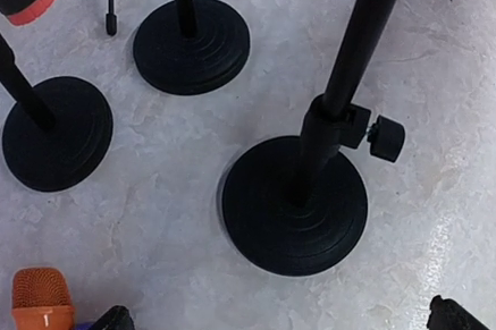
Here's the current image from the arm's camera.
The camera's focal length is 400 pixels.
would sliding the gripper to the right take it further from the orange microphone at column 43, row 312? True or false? True.
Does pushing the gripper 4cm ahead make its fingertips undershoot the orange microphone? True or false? True.
